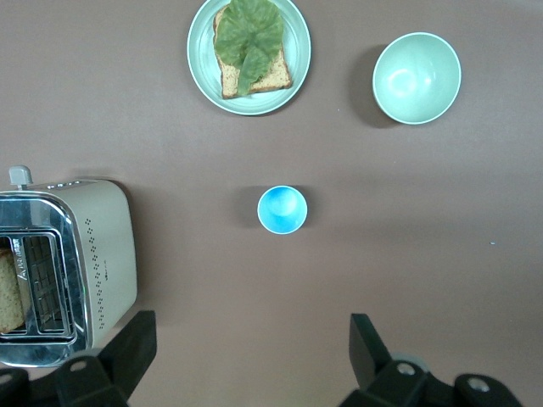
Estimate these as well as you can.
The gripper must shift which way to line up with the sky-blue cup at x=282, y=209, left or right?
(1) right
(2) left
1

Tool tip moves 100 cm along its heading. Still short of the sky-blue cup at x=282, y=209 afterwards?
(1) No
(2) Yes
1

